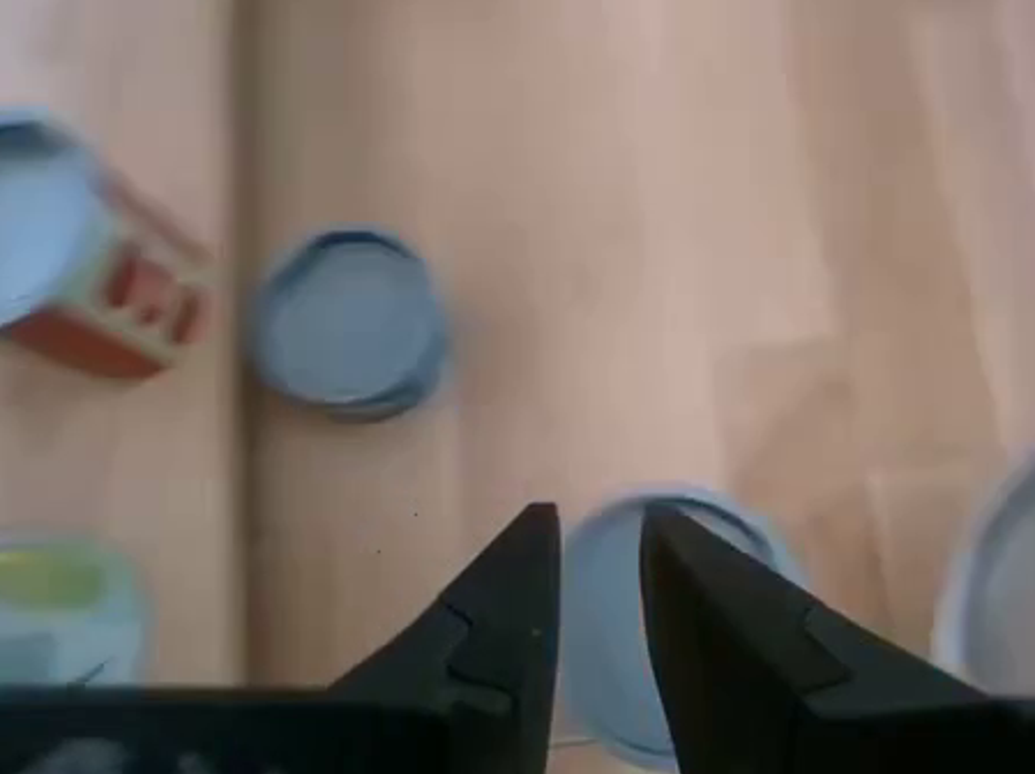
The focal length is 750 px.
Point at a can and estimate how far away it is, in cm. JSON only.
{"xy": [17, 249], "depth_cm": 19.4}
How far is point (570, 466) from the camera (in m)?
0.265
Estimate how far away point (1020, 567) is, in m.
0.217
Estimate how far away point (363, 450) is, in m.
0.271
